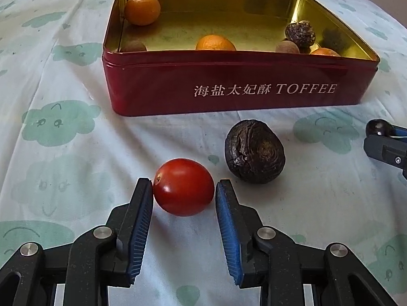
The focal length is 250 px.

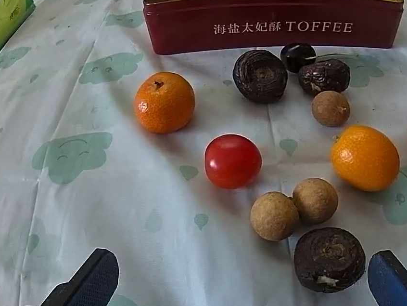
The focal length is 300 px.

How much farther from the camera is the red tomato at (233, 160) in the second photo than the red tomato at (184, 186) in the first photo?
49 millimetres

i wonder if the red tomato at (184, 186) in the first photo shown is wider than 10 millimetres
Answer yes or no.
Yes

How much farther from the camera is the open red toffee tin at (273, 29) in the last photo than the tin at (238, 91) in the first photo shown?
62 millimetres

